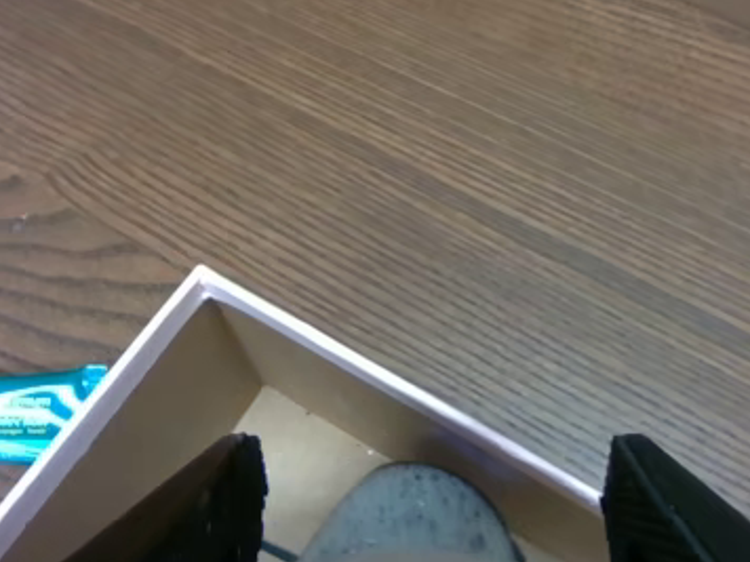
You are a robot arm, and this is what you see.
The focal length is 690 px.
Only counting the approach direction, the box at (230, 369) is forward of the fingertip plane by 10.0 cm.
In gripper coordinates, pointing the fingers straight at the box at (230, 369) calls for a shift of 6.0 cm left and 5.7 cm down.
